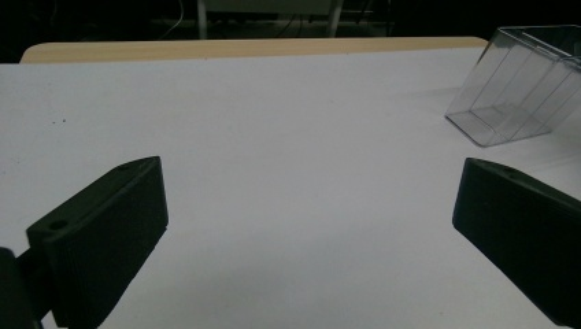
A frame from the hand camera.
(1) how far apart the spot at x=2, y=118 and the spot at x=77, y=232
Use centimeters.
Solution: Straight line: 28.1 centimeters.
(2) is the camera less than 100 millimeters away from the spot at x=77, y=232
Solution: Yes
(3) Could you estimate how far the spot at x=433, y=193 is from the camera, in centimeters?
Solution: About 25.6 centimeters.
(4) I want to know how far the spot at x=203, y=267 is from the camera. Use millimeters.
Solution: 182 millimeters.
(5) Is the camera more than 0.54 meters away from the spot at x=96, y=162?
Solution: No
